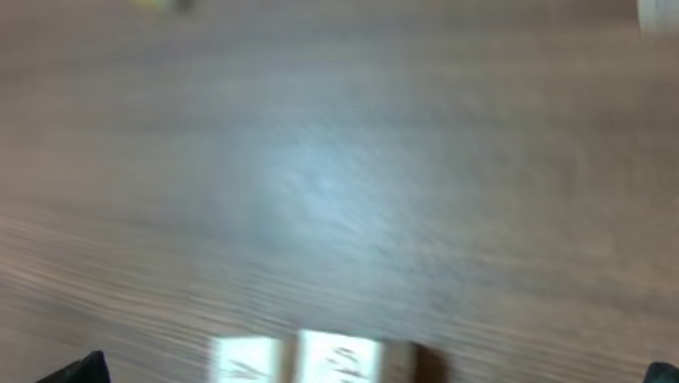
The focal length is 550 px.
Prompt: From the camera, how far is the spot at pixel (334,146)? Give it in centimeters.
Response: about 24.3 centimeters

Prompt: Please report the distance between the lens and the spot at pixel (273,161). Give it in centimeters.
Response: about 25.9 centimeters

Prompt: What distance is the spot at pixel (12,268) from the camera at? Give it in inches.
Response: about 13.5 inches

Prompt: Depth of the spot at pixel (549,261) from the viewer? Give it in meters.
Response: about 0.186 meters

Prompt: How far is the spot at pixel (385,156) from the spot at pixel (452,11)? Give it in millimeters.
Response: about 68 millimeters

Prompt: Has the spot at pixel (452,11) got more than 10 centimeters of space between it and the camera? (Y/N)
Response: Y

